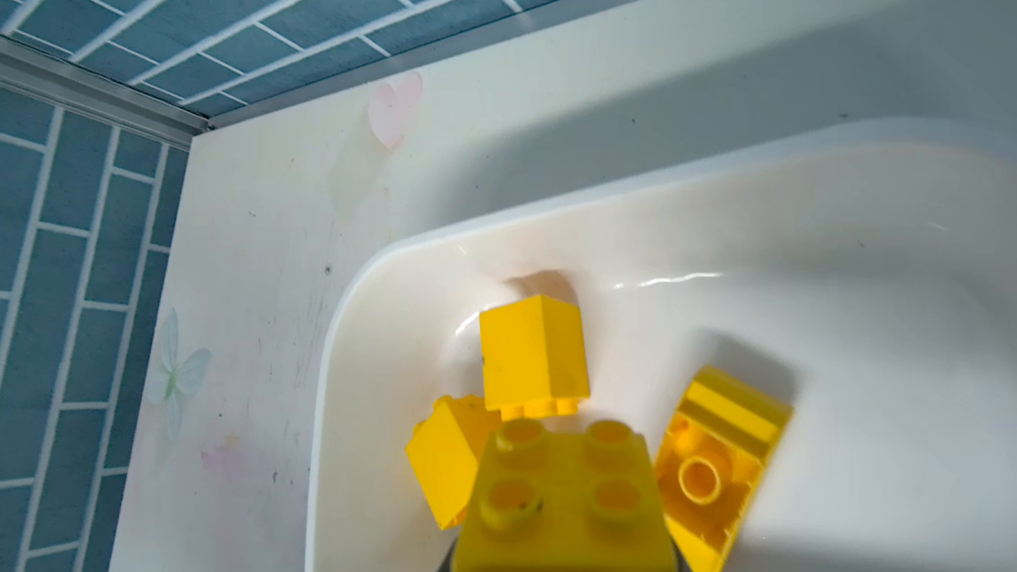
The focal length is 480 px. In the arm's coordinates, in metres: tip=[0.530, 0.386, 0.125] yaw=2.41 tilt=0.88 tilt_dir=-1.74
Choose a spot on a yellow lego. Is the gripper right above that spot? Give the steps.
Yellow lego: pixel (565, 501)
Spot straight below the gripper: (677, 498)
Offset right in the picture ≈ 0.013 m, after correcting for the viewing angle (in raw pixels, the point is left of the landing spot)
Offset up in the picture ≈ 0.013 m
Picture right, in the arm's axes = (cos(yaw), sin(yaw)) = (cos(2.41), sin(2.41)) = (-0.744, 0.668)
Picture up, in the arm's axes = (-sin(yaw), cos(yaw)) = (-0.668, -0.744)
Move = offset right × picture right + offset up × picture up = 0.013 × (-0.744, 0.668) + 0.013 × (-0.668, -0.744) = (-0.018, -0.001) m
New position = tip + move = (0.530, 0.386) + (-0.018, -0.001) = (0.512, 0.385) m
Length of the move = √((-0.018)² + (-0.001)²) = 0.018 m
Lined up (within 0.02 m)? 0.018 < 0.02, so yes
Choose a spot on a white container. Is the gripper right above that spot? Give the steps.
White container: pixel (338, 355)
Spot straight below the gripper: (677, 498)
Offset right in the picture ≈ -0.123 m
Offset up in the picture ≈ 0.047 m
Picture right, in the arm's axes = (cos(yaw), sin(yaw)) = (cos(2.41), sin(2.41)) = (-0.744, 0.668)
Picture up, in the arm's axes = (-sin(yaw), cos(yaw)) = (-0.668, -0.744)
Move = offset right × picture right + offset up × picture up = -0.123 × (-0.744, 0.668) + 0.047 × (-0.668, -0.744) = (0.060, -0.117) m
New position = tip + move = (0.530, 0.386) + (0.060, -0.117) = (0.590, 0.269) m
Length of the move = √(0.060² + (-0.117)²) = 0.131 m
Lined up (within 0.02 m)? 0.131 ≥ 0.02, so no
